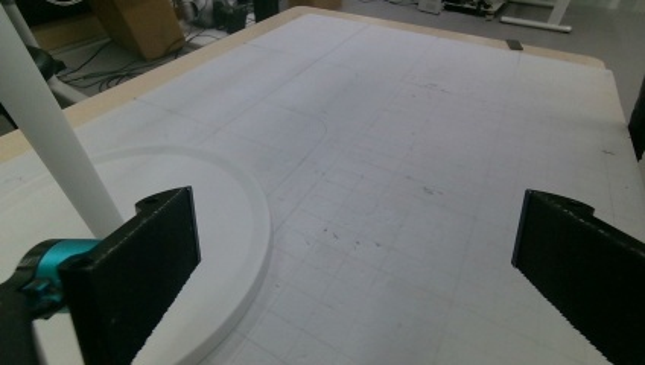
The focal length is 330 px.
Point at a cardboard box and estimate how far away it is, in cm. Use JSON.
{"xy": [140, 22], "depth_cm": 168.4}
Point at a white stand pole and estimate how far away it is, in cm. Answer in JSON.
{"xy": [28, 99], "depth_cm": 14.7}
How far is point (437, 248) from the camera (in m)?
0.233
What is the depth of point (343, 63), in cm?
47.1
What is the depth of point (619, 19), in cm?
277.6
